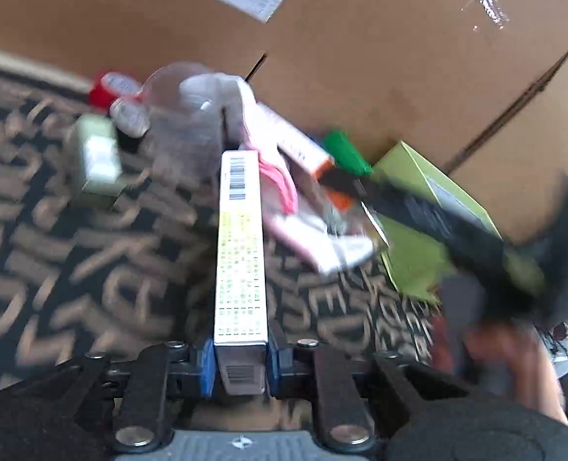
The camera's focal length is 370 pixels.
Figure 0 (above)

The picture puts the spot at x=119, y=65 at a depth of 26.3 centimeters.
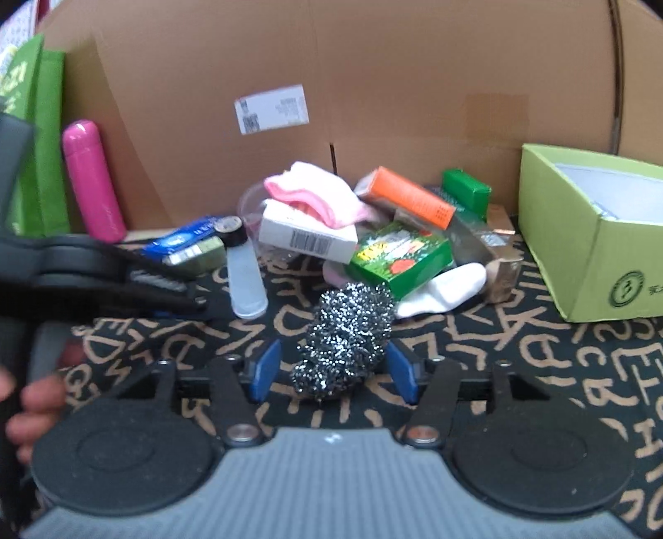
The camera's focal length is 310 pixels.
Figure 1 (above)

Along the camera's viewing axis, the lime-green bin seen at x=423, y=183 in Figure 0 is 37.0 centimeters out.
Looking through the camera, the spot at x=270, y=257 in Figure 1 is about 26.8 centimeters away.
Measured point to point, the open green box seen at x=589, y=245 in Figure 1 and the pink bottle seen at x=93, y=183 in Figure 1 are 54.0 centimeters apart.
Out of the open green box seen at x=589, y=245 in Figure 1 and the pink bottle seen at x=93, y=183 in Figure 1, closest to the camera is the open green box.
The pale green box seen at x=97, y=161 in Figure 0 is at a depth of 17.4 centimeters.
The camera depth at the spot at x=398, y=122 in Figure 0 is 39.9 centimeters.
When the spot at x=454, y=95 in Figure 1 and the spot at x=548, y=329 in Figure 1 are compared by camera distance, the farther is the spot at x=454, y=95 in Figure 1.
